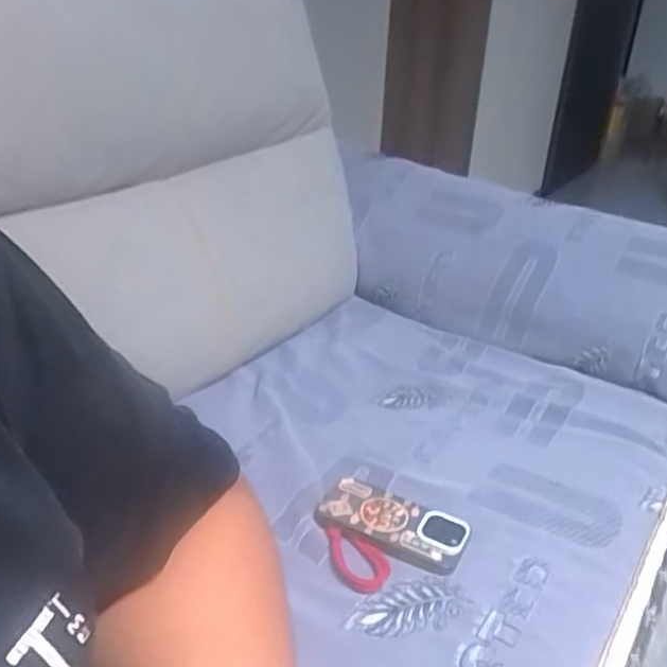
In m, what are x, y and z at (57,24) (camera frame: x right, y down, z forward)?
(-0.270, -0.303, 0.676)

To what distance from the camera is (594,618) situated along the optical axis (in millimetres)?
579

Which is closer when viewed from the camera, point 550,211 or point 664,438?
point 664,438

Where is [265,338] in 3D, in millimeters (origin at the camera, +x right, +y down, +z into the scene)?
(-100, 8, 997)

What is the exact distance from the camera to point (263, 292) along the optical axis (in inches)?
39.07

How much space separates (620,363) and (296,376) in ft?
1.461

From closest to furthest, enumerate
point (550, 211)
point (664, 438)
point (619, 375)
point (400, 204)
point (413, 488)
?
point (413, 488) < point (664, 438) < point (619, 375) < point (550, 211) < point (400, 204)

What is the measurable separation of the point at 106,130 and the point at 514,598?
0.620 m

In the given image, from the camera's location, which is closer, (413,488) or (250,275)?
(413,488)

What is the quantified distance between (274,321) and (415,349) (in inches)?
8.45

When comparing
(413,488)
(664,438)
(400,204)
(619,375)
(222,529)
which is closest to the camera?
(222,529)

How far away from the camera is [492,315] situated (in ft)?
3.311

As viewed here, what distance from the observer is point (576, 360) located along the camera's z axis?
937 millimetres

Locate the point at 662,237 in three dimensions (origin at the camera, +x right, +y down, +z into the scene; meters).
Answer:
(0.509, -0.149, 1.029)

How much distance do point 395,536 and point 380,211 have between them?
685 millimetres

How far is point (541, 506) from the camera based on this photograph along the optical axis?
2.310 feet

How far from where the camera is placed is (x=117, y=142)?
733mm

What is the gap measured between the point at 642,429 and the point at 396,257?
47.9 centimetres

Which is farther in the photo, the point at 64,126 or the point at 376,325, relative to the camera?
the point at 376,325

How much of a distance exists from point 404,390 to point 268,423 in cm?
19.6

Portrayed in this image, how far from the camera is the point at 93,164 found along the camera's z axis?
0.747 m

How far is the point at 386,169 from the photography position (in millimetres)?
1280

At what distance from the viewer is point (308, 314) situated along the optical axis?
1.049 meters
